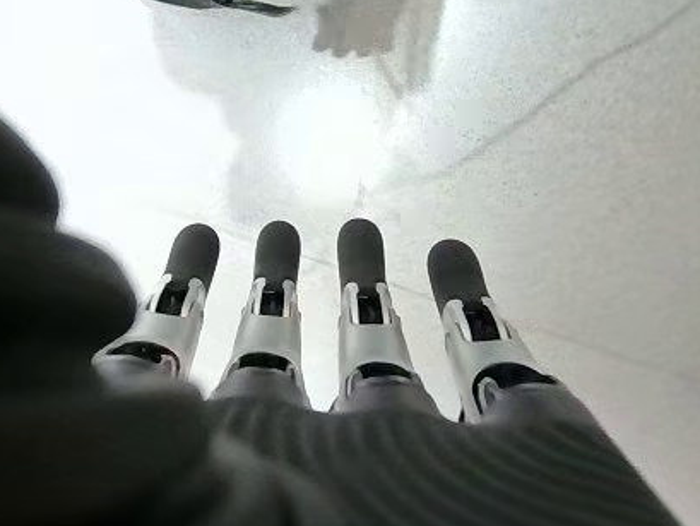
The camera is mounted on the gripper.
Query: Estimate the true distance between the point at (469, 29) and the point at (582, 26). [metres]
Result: 0.049 meters
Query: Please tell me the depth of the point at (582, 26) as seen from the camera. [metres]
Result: 0.246 meters
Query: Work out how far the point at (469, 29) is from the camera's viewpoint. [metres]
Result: 0.251 meters
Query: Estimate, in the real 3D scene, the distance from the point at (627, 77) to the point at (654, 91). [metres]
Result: 0.014 meters
